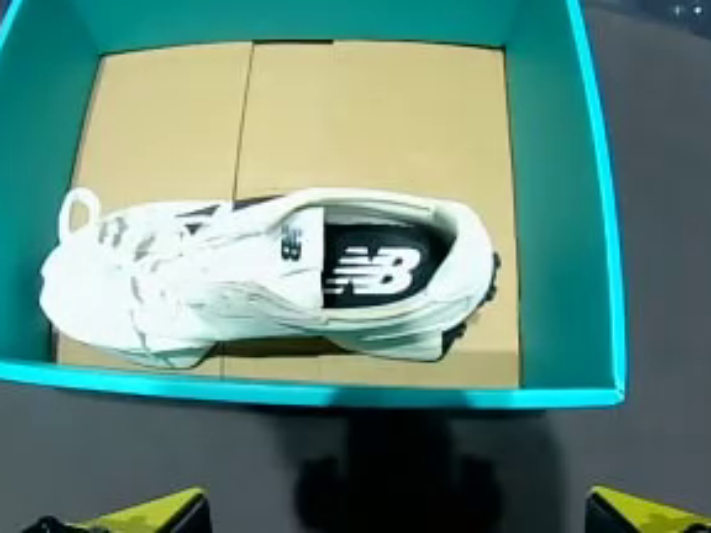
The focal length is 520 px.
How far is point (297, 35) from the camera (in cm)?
37.9
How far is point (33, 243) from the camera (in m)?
0.312
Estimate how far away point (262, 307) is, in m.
0.252
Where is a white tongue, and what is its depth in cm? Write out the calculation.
Position in the image: (292, 262)
Edges: (291, 215), (291, 302)
Size in pixels = 302 − 215 = 87 px
Physical size ≈ 4.5 cm
Distance from the camera = focal length × physical size ÷ size in pixels = 520 × 4.5 ÷ 87 = 26.9 cm
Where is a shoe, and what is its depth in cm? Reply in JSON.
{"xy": [374, 272], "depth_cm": 31.4}
